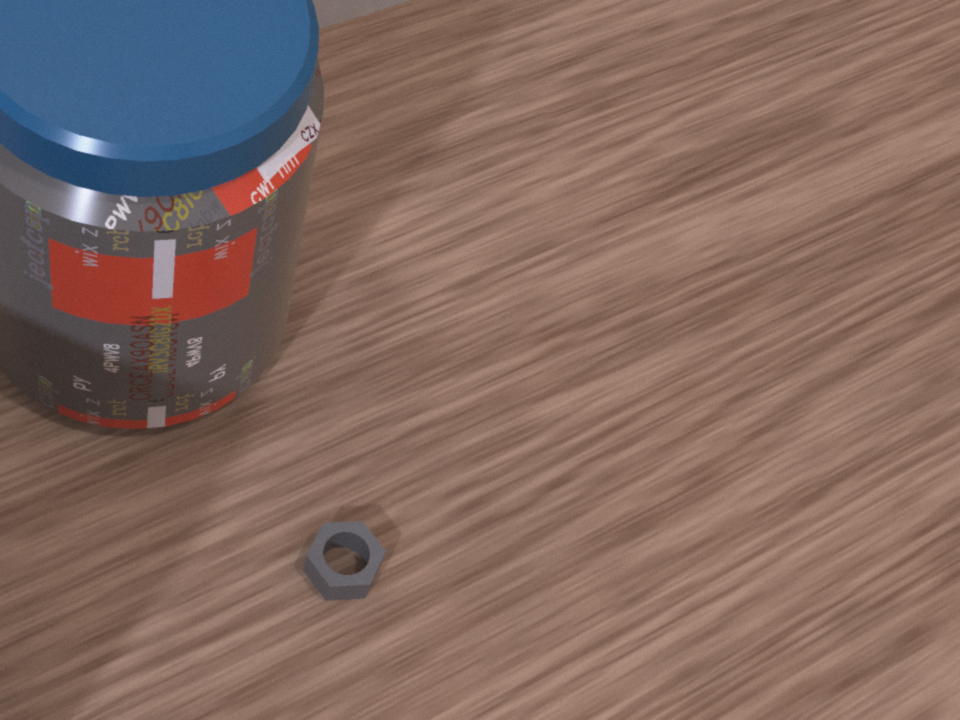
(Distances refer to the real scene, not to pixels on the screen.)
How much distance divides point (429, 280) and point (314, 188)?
4.1cm

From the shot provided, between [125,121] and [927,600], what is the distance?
23.2cm

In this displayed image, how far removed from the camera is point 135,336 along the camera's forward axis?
1.105 ft

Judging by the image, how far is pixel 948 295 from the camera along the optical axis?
0.451 metres

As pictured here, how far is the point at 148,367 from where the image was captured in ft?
1.144

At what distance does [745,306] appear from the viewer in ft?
1.424

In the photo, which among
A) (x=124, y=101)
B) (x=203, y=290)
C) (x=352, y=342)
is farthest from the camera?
(x=352, y=342)

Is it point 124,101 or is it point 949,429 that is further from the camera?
point 949,429

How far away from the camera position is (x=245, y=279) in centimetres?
33.6

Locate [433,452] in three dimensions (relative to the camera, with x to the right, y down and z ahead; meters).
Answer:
(-0.012, 0.023, 0.391)

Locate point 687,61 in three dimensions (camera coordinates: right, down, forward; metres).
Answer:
(0.063, -0.091, 0.479)

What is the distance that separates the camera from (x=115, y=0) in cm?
30.8

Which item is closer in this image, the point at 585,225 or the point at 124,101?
the point at 124,101

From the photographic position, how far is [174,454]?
1.235ft

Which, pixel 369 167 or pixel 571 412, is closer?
pixel 571 412

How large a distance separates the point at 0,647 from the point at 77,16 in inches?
5.44

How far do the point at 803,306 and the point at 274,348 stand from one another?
151 millimetres

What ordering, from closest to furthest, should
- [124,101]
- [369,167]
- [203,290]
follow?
[124,101] → [203,290] → [369,167]

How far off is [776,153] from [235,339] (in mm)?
190

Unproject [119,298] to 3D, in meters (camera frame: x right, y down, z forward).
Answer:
(-0.074, -0.013, 0.324)

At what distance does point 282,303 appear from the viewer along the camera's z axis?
1.209ft

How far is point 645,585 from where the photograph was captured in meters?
0.383

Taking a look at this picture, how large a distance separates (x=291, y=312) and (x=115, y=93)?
116 mm
